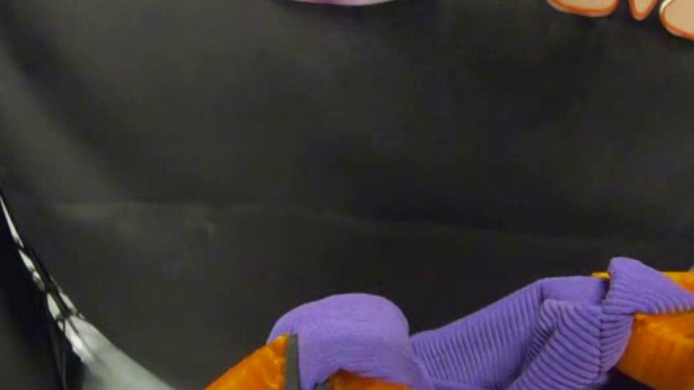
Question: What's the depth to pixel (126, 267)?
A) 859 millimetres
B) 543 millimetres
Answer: B)

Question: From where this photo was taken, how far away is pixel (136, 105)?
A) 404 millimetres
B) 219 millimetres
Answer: A)

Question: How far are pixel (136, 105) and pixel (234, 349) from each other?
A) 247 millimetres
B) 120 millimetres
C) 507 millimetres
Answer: C)

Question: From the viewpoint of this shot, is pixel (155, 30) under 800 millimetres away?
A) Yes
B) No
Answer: A)

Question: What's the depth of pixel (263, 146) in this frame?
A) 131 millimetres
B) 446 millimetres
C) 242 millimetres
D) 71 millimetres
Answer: B)

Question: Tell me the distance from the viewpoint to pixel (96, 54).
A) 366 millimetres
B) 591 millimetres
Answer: A)

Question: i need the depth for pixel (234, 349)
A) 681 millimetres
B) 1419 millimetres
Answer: A)

